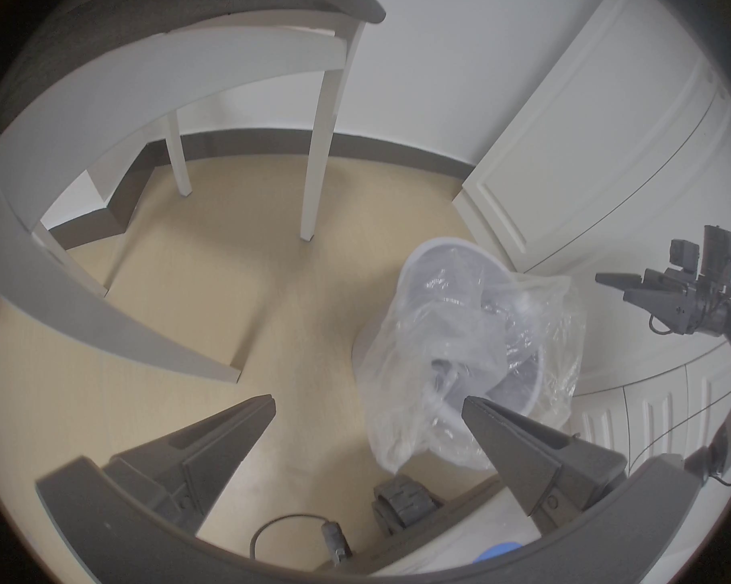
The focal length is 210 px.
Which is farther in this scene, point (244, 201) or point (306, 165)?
point (306, 165)

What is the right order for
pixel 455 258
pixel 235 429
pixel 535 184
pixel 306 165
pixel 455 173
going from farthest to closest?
pixel 455 173
pixel 306 165
pixel 535 184
pixel 455 258
pixel 235 429

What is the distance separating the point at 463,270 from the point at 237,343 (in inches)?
15.29

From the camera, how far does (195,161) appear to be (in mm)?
476

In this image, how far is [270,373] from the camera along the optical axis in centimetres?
32.4

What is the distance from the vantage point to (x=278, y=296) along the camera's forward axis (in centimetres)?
38.9

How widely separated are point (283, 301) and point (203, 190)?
0.407 meters

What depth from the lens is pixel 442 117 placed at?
1.980ft

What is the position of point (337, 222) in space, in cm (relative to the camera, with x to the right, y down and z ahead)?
(-7.3, -18.1, 52.4)

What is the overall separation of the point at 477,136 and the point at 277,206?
86.5 cm

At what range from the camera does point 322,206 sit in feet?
1.755

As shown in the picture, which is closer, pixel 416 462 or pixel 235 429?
pixel 235 429

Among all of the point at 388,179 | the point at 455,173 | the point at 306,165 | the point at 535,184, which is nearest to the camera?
the point at 535,184

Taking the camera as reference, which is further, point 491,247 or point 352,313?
point 491,247

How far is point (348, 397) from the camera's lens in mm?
347

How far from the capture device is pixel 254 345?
335 mm

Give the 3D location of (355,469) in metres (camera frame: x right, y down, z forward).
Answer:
(-0.018, 0.309, 0.289)

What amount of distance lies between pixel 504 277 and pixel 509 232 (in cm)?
41.4

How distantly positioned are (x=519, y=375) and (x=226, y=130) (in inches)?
34.47

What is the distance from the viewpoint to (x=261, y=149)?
552mm

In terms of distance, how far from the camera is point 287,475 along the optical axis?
0.254m

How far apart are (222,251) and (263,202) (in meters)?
0.175

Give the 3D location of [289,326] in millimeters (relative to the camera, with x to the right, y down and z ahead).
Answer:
(-143, 63, 371)
